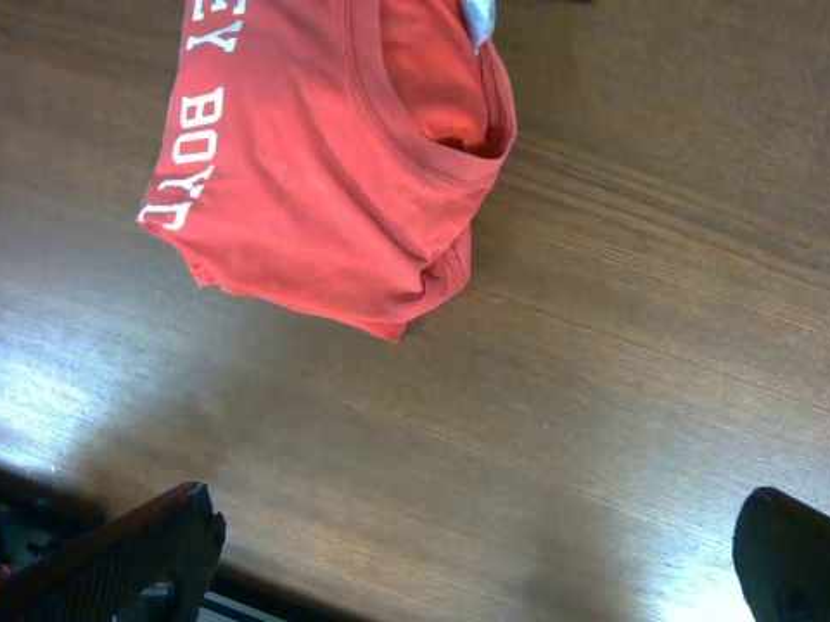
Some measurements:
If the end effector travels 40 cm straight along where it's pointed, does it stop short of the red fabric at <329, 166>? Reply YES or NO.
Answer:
NO
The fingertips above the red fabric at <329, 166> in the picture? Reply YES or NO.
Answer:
NO.
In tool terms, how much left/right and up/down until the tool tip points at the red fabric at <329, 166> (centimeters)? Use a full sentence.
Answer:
To point right at the red fabric at <329, 166>, I need to shift 9 cm left and 1 cm up.
